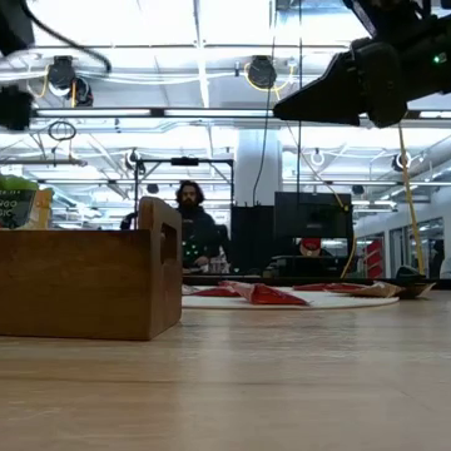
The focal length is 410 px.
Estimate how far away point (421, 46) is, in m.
0.314
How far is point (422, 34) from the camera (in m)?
0.315
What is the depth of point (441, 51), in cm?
31.1
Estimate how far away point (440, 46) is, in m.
0.310
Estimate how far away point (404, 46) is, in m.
0.318
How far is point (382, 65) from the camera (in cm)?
26.6
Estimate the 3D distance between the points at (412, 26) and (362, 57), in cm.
8.1
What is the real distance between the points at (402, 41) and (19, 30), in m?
0.322
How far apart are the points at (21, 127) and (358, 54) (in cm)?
31.9
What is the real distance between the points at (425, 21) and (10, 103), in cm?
37.3
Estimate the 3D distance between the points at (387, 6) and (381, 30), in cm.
7.4
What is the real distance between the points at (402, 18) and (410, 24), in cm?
0.8
